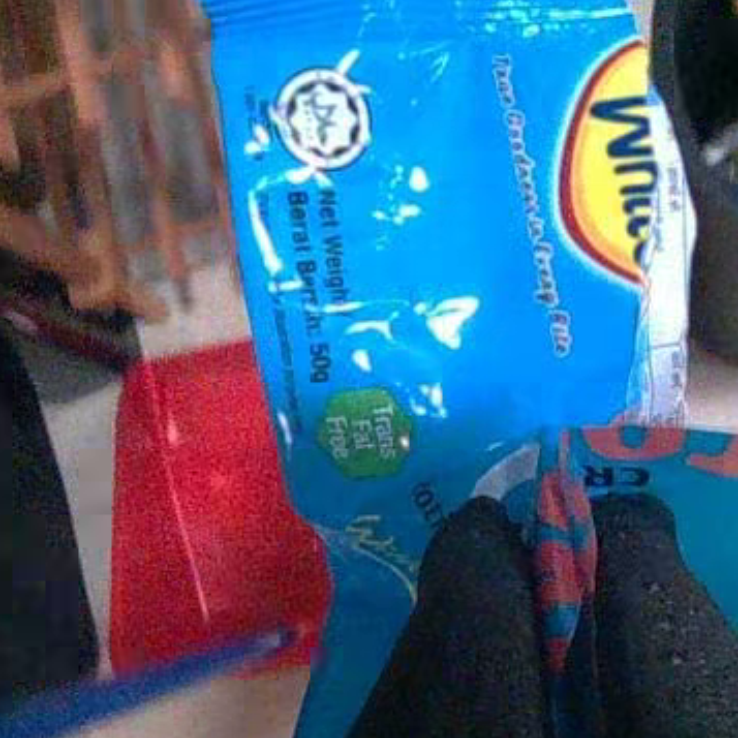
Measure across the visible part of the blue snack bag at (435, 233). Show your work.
Actual span ≈ 6.2 cm
Edge pixels: (243, 263), (684, 195)
Span in the image = √((684 − 243)² + (263 − 195)²) = 446 px
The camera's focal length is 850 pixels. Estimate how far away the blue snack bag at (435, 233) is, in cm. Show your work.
Depth = focal length × actual span / span in the image = 850 × 6.2 / 446 = 11.8 cm
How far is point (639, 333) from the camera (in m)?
0.120
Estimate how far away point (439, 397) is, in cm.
11.8
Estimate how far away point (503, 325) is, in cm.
11.8
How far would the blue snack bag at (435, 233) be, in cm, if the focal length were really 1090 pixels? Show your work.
Depth = focal length × actual span / span in the image = 1090 × 6.2 / 446 = 15.2 cm
